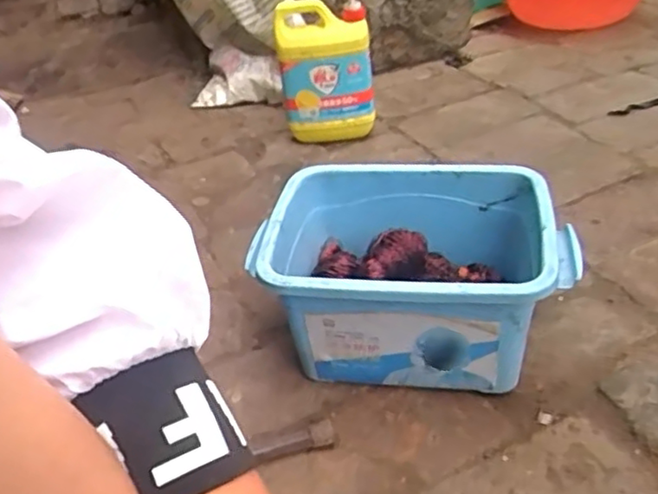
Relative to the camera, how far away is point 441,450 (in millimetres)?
600

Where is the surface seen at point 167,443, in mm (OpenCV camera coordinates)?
(-62, 75, 251)

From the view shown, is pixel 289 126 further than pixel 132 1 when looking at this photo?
No

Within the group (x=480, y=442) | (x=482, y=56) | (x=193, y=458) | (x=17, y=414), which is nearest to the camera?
(x=17, y=414)

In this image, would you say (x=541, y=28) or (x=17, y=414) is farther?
(x=541, y=28)

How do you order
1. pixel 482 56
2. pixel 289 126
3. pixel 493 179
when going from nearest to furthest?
pixel 493 179, pixel 289 126, pixel 482 56

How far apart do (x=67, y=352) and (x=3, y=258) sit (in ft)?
0.145

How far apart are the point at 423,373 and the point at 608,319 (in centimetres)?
21.9

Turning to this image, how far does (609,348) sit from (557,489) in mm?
170

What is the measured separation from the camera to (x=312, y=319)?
0.608 m

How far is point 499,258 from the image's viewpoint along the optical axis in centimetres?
71.1

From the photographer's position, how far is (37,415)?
0.691 ft

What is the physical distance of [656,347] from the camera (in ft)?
2.125

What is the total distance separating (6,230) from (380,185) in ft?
1.607

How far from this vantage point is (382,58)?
1248 millimetres

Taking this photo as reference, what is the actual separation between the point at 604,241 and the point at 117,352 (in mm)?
681

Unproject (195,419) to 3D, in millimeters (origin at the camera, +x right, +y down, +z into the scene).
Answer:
(-53, 69, 260)

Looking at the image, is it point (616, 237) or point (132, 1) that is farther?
point (132, 1)

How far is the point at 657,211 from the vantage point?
2.683 feet

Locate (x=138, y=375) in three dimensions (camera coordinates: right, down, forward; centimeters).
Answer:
(-7.6, 5.1, 26.0)

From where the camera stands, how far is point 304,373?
66.9 centimetres

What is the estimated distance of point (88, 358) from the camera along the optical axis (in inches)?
9.75

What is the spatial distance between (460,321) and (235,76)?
0.823 m
